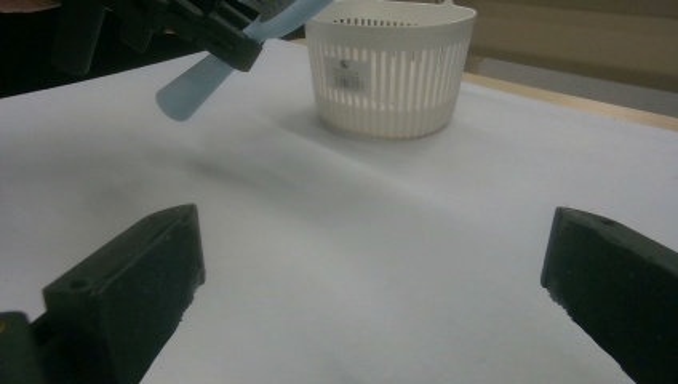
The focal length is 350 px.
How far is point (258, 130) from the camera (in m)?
0.357
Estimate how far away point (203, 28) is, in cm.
22.6
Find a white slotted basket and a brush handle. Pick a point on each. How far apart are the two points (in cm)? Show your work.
White slotted basket: at (390, 68), depth ≈ 29.8 cm
Brush handle: at (200, 85), depth ≈ 27.0 cm
Offset in the image plane ≈ 15.4 cm
Depth offset = 29.8 - 27.0 = 2.8 cm
Total distance = √(offset in the image plane² + depth offset²) = √(15.4² + 2.8²) = 15.7 cm
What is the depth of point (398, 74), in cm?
30.1
